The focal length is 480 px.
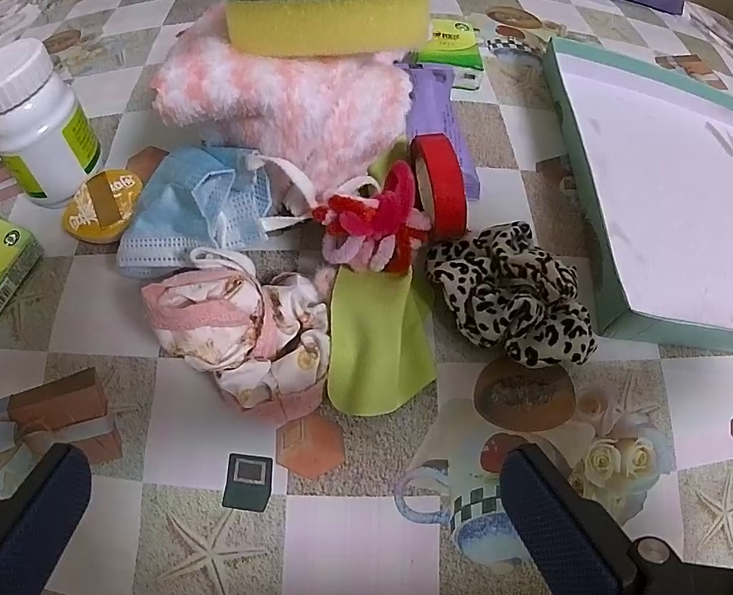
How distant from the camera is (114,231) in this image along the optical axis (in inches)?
9.27

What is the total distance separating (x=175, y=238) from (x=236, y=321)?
0.06m

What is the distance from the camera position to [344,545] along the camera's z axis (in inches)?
7.29

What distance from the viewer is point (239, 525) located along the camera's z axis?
186 millimetres

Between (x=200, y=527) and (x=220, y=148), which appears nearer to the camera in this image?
(x=200, y=527)

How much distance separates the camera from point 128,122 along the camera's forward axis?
29.5 centimetres

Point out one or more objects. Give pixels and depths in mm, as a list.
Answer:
- lime green cloth (379, 352): 201 mm
- scrunchie (512, 297): 210 mm
- red tape roll (441, 184): 214 mm
- light blue mask (186, 211): 207 mm
- tablecloth (218, 564): 177 mm
- fluffy towel (288, 101): 169 mm

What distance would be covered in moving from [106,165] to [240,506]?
23.2 centimetres

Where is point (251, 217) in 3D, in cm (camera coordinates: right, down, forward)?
(-4.9, -3.5, 20.2)

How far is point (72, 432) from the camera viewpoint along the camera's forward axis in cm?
19.7

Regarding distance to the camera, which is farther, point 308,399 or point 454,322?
point 454,322

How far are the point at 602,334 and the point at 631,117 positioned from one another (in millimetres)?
197

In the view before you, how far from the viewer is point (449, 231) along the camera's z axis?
22.5 cm

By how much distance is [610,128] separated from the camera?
1.013ft

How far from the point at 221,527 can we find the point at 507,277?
0.550 feet

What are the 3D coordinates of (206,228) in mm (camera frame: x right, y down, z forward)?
(-70, -31, 203)

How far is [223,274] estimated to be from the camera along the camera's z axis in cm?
19.5

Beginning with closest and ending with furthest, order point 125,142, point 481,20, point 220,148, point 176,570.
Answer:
point 176,570
point 220,148
point 125,142
point 481,20
